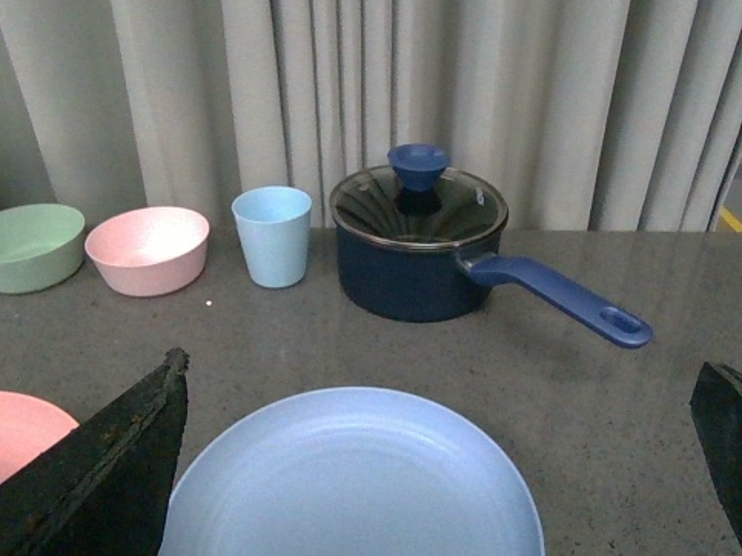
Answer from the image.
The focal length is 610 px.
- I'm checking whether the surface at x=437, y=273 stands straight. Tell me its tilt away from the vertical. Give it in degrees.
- approx. 4 deg
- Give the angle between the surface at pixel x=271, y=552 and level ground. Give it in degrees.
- approx. 3 deg
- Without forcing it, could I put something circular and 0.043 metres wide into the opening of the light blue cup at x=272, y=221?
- yes
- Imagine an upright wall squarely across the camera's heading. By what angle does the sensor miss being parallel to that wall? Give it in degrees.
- approx. 33 deg
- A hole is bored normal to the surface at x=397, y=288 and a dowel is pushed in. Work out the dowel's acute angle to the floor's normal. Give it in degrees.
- approx. 86 deg
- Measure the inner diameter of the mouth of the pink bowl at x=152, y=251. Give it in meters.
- approx. 0.116 metres
